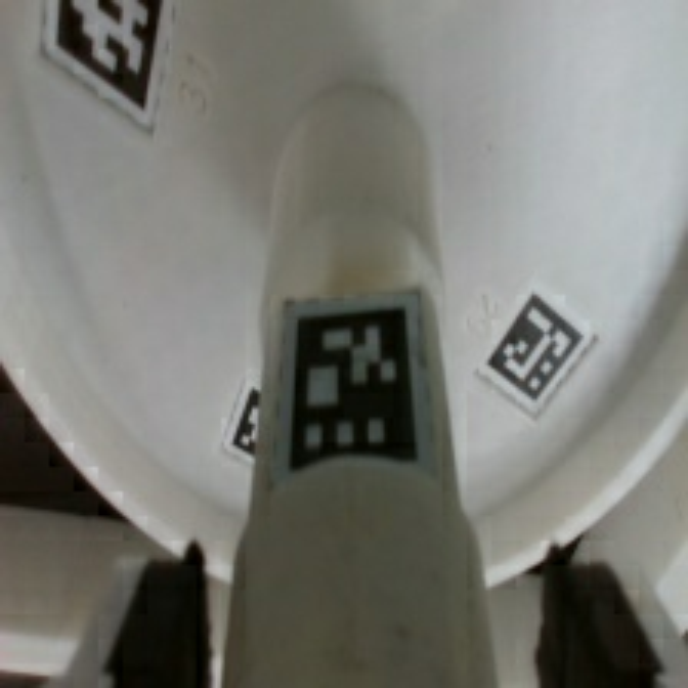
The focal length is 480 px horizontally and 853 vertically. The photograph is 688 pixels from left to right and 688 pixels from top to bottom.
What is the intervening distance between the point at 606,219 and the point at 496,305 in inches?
1.24

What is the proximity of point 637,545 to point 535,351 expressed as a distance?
0.06 metres

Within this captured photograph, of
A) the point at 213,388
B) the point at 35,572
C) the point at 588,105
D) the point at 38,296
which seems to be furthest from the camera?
the point at 35,572

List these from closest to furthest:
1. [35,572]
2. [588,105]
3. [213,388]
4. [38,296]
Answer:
[588,105] → [38,296] → [213,388] → [35,572]

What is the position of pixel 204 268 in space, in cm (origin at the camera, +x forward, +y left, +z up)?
(14.1, 4.2, 1.1)

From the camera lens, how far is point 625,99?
11.7 cm

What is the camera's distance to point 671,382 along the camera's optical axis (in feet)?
0.47

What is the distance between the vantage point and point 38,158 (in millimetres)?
125

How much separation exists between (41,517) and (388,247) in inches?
6.71

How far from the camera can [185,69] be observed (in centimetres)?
11.5

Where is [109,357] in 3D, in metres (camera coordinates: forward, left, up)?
(0.155, 0.076, -0.003)

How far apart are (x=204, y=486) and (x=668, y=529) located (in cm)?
15.8

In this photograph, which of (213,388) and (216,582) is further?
(216,582)

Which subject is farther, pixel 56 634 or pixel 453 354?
pixel 56 634

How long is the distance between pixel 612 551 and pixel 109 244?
0.18 metres

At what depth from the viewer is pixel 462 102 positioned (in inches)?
4.65

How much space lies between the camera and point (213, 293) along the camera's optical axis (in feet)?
0.47

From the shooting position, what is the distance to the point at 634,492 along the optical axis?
6.62 inches

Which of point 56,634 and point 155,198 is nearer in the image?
point 155,198

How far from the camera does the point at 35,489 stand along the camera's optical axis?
191mm

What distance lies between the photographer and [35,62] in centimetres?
11.5

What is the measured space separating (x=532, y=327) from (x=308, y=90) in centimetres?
7.9

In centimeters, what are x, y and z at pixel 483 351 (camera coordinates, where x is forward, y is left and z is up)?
(15.3, -4.3, -0.2)
